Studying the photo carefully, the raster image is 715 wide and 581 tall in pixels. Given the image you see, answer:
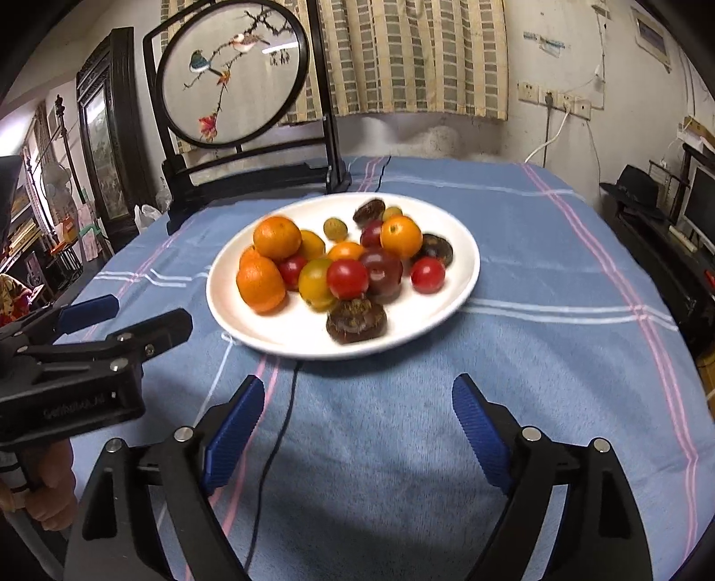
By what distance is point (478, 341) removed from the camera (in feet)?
0.633

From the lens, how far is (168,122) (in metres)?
0.335

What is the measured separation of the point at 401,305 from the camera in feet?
0.738

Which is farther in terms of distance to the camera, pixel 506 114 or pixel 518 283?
pixel 506 114

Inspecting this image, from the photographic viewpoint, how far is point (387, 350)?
19.7 cm

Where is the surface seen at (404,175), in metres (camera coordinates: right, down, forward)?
(0.085, -0.243, 0.478)

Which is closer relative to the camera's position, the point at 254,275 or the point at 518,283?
the point at 254,275

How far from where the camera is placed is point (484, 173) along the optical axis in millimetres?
474

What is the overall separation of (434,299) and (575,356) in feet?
0.425

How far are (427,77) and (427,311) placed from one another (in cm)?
95.8

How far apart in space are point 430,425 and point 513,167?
0.598m

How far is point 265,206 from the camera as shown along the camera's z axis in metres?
0.442

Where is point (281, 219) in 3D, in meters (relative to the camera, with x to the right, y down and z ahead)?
(-0.068, -0.074, 0.228)

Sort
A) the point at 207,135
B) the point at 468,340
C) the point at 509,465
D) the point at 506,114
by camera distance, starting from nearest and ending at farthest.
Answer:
the point at 509,465
the point at 468,340
the point at 207,135
the point at 506,114

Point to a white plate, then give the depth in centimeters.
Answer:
(460,286), 20.5 centimeters

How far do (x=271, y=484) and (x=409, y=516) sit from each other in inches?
3.16

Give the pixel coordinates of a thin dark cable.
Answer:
(282,430)

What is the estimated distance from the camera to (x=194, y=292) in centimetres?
27.2

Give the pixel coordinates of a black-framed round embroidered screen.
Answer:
(233, 72)

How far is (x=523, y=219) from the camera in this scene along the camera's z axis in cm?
32.6
